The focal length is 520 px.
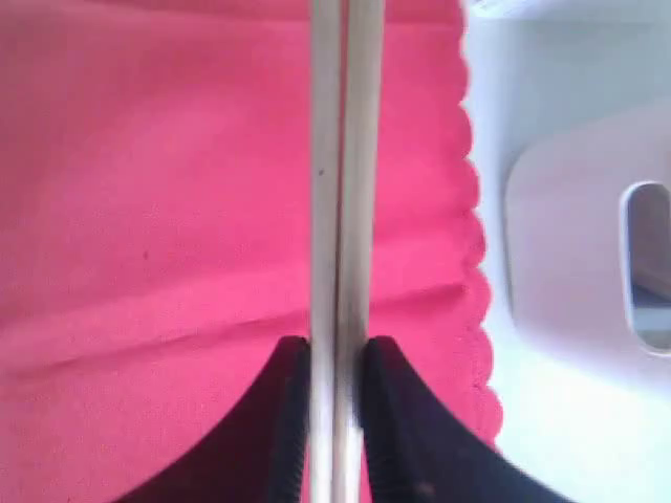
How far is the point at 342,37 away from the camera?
0.287 ft

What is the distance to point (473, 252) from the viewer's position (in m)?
0.329

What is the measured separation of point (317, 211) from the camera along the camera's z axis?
9.6cm

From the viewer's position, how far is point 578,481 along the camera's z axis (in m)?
0.362

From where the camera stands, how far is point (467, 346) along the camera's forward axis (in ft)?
1.064

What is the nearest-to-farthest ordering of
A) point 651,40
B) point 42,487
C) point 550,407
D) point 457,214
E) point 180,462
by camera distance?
point 180,462, point 42,487, point 457,214, point 550,407, point 651,40

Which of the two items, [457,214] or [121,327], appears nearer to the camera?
[121,327]

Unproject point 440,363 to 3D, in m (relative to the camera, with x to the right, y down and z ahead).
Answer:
(0.066, 0.080, 0.315)

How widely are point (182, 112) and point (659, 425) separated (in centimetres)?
40.8

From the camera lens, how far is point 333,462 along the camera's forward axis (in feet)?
0.376

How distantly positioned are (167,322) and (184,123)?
98 mm

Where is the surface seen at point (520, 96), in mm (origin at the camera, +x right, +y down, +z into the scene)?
(126, -90, 350)

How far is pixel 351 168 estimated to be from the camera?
0.093 metres

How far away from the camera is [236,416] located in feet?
0.268

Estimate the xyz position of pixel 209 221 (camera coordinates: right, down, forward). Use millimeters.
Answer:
(-63, -5, 262)

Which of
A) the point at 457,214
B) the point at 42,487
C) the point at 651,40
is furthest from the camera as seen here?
the point at 651,40

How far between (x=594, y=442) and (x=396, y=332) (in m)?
0.185

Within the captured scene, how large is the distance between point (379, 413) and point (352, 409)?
0.020m

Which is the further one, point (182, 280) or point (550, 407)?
point (550, 407)

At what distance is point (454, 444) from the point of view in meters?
0.075

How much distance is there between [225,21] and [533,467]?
13.15 inches

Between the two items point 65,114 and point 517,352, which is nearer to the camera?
point 65,114
